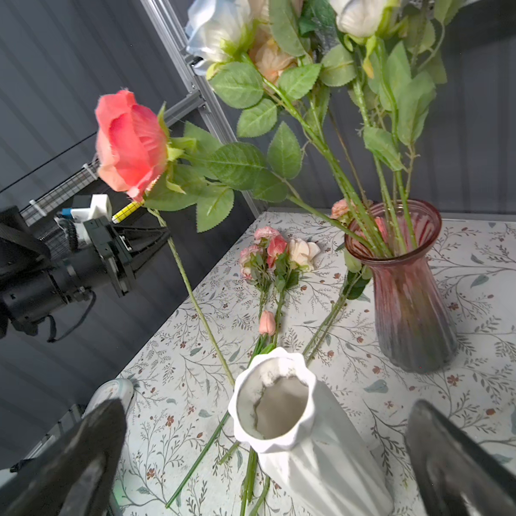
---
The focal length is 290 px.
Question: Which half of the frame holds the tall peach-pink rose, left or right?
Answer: Left.

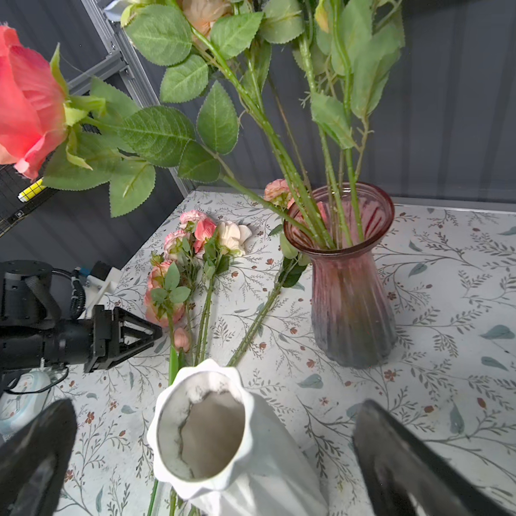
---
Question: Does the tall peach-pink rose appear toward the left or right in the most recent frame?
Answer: Left.

